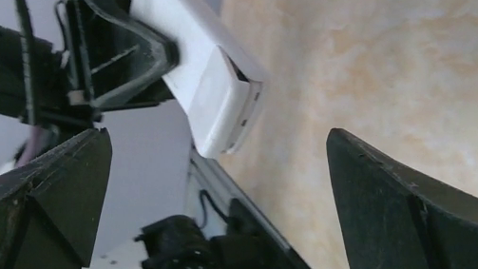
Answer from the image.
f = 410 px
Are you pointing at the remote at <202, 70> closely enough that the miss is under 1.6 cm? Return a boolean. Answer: false
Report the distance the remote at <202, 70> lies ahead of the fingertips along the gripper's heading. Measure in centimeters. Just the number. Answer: 6.2
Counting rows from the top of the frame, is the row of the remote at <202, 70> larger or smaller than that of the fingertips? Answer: smaller
